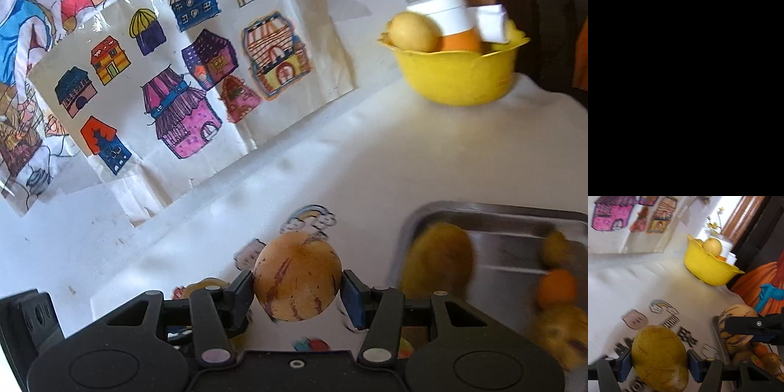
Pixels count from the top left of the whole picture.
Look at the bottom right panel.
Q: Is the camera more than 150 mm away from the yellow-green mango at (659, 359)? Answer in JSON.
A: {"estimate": false}
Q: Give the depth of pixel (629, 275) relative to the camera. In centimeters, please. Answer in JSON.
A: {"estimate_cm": 29.2}
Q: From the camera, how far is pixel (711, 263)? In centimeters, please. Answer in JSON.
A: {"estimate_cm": 43.5}
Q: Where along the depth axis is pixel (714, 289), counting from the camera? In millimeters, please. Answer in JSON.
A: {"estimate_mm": 510}
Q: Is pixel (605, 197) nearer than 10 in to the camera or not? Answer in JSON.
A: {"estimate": true}
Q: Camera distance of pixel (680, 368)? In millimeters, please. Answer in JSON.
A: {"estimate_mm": 116}
